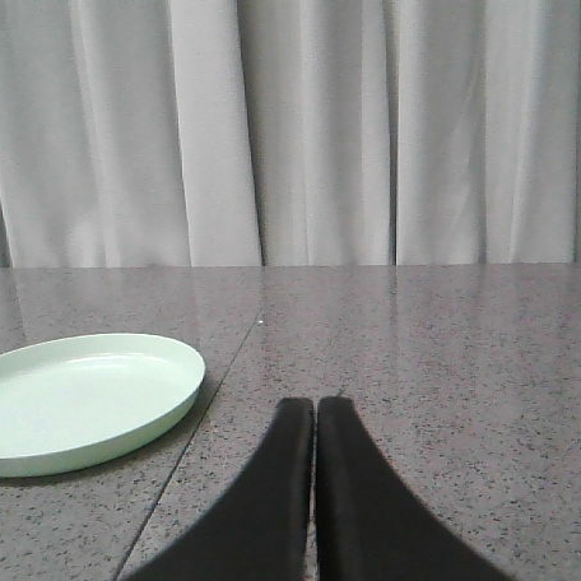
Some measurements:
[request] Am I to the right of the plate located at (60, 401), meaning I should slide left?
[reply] Yes.
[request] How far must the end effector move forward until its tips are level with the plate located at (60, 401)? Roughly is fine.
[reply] 29 centimeters.
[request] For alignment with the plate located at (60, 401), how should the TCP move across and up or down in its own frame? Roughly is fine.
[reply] Left by 18 centimeters, then down by 17 centimeters.
